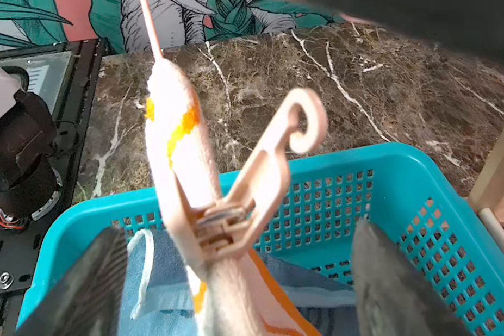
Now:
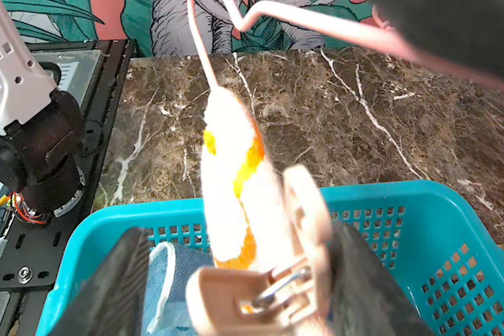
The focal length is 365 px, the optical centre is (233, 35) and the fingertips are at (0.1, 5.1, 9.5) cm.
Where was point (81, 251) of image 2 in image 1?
[57, 247]
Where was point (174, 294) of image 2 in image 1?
[155, 278]
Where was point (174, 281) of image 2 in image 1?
[154, 266]
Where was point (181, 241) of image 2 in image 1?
[159, 227]
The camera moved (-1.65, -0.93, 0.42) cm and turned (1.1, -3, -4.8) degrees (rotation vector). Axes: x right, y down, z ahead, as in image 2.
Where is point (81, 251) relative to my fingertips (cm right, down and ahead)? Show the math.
Same point in image 1: (57, 247)
Lens distortion: small, but non-square pixels can throw off triangulation
Depth ≈ 30.0 cm
Right of the camera ≈ -12.5 cm
Down from the camera ≈ 16.6 cm
Offset = (right, down, depth) - fingertips = (-12.5, 16.6, 30.0) - (0.1, 5.1, 9.5) = (-12.6, 11.5, 20.5) cm
Between the fingers? no
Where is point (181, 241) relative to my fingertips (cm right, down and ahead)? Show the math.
Same point in image 1: (159, 227)
Lens distortion: small, but non-square pixels can throw off triangulation
Depth ≈ 32.9 cm
Right of the camera ≈ -4.7 cm
Down from the camera ≈ 17.3 cm
Offset = (right, down, depth) - fingertips = (-4.7, 17.3, 32.9) - (0.1, 5.1, 9.5) = (-4.8, 12.2, 23.4) cm
Between the fingers? no
